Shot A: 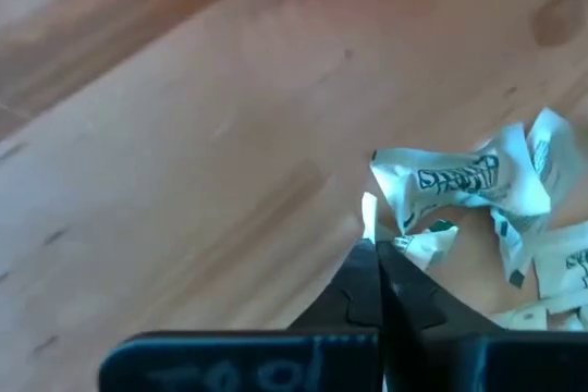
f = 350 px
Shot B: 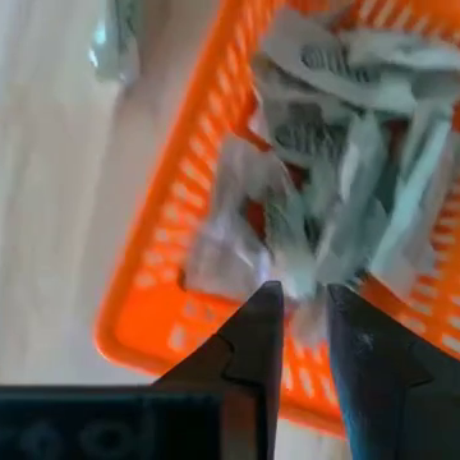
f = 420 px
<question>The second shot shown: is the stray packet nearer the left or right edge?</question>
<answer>Right</answer>
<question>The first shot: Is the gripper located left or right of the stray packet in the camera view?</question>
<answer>Left</answer>
